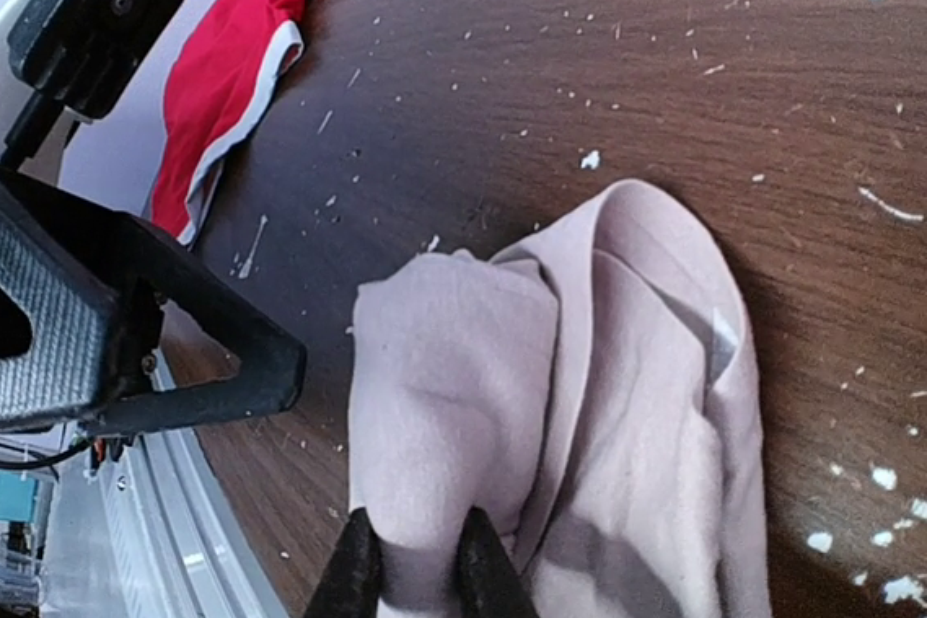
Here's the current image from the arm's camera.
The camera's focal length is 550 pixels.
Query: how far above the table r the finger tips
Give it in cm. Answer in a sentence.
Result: The drop is 1.9 cm.
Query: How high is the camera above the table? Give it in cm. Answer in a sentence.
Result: It's 9.1 cm up.
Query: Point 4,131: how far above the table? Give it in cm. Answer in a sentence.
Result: Its height is 11.4 cm.
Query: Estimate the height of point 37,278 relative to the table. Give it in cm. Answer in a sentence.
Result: Its height is 9.1 cm.
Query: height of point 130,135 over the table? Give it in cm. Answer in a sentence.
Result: Its height is 4.2 cm.
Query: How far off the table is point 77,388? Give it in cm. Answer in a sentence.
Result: Its height is 8.2 cm.
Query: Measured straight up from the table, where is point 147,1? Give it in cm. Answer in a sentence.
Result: Its height is 9.1 cm.
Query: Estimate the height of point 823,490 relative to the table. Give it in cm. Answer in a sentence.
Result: Its height is 0.0 cm.
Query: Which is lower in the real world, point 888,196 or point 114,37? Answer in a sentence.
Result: It's point 888,196.
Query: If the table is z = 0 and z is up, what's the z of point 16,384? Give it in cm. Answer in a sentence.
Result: It's 9.0 cm up.
